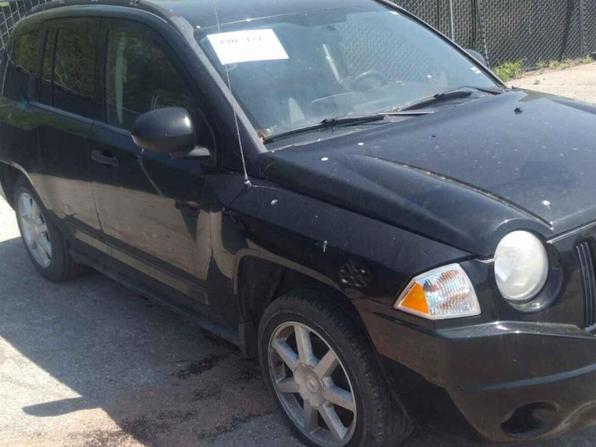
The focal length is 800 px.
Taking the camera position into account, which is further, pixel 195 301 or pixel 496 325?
pixel 195 301

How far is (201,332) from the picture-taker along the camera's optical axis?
4728 millimetres

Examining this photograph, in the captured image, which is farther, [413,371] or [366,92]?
[366,92]

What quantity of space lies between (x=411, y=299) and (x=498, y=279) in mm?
303

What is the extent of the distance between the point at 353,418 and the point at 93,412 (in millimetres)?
1445

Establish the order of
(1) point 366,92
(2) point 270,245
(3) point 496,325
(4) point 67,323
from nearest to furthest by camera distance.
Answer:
(3) point 496,325
(2) point 270,245
(1) point 366,92
(4) point 67,323

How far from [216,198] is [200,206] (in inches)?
5.5

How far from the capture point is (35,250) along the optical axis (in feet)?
19.1

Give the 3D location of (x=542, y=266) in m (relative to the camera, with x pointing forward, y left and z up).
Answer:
(2.72, -0.84, -0.15)

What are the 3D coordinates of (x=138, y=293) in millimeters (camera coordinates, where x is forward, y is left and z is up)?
(4548, 897, -394)

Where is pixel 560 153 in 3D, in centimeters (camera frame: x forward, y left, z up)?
(320, -106, 28)

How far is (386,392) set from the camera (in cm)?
294

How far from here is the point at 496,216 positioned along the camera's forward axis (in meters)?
2.72

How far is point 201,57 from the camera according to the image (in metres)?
3.69

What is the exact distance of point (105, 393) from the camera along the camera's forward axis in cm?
410

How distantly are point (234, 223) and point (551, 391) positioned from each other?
4.84 ft

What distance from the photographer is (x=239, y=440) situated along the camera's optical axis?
3.56 m

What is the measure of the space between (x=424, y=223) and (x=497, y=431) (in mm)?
777

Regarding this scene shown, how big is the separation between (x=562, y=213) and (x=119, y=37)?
2.54 metres

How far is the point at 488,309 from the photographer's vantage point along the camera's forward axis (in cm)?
264

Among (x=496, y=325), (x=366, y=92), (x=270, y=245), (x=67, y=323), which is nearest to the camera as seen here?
(x=496, y=325)

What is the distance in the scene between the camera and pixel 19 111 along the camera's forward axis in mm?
5329
